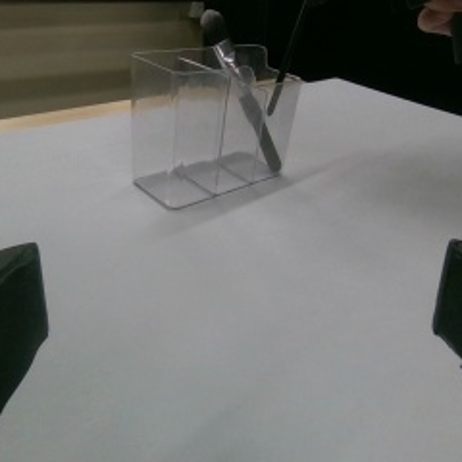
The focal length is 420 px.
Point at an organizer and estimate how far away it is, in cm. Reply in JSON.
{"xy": [205, 124], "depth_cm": 28.7}
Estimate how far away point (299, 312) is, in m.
0.235
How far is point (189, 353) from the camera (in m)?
0.205
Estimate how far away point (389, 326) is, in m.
0.232
